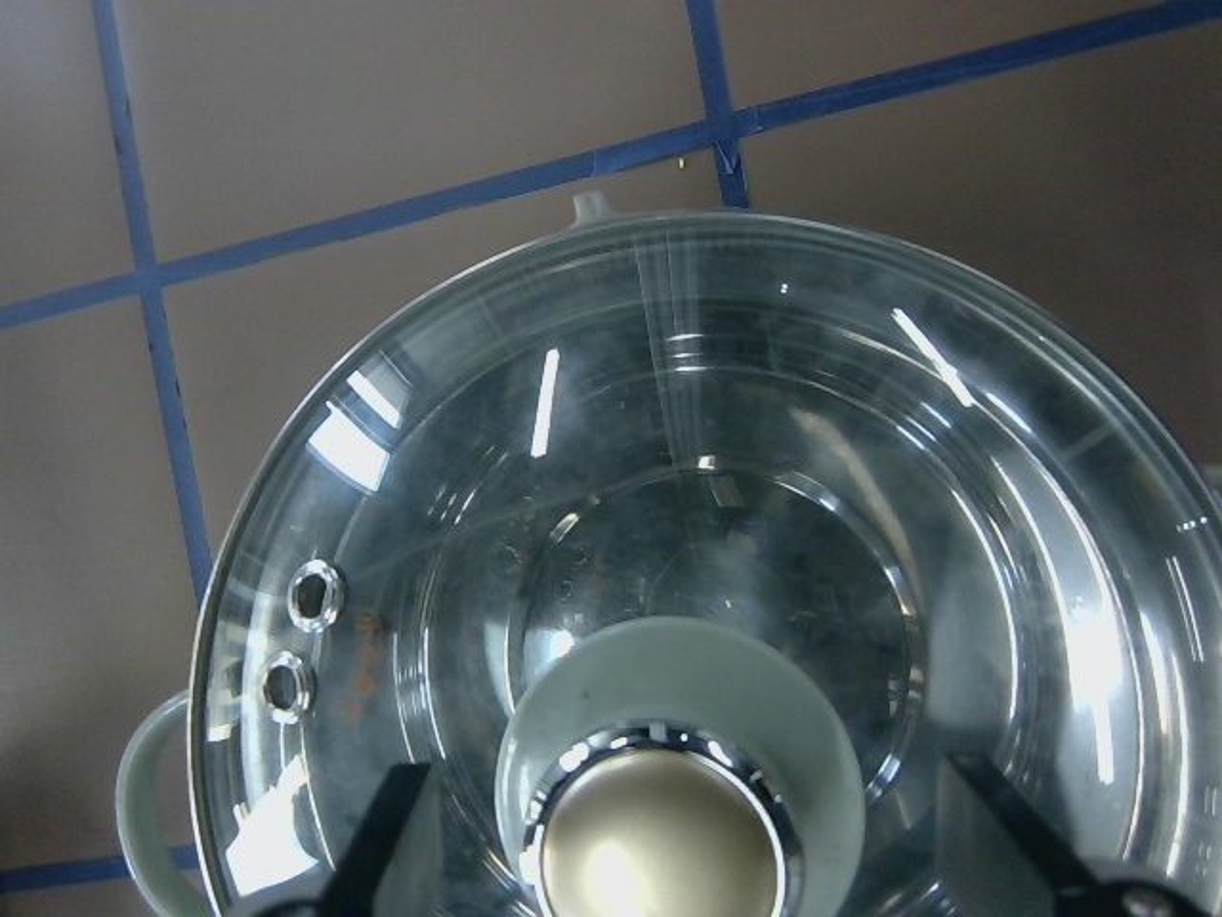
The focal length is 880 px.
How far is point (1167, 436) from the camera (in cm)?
18.0
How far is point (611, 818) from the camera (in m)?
0.138
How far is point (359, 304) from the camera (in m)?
0.352
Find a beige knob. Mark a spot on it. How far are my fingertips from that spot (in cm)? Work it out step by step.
Where the fingertips would meet: at (682, 784), depth ≈ 16.0 cm
Beige knob: at (655, 835), depth ≈ 13.7 cm
Forward = object depth - fingertip depth = 13.7 - 16.0 = -2.3 cm
Right of the fingertips ≈ -0.6 cm
Down from the fingertips ≈ 0.0 cm
Distance = √(forward² + right² + down²) = √((-2.3)² + (-0.6)² + 0.0²) = 2.4 cm
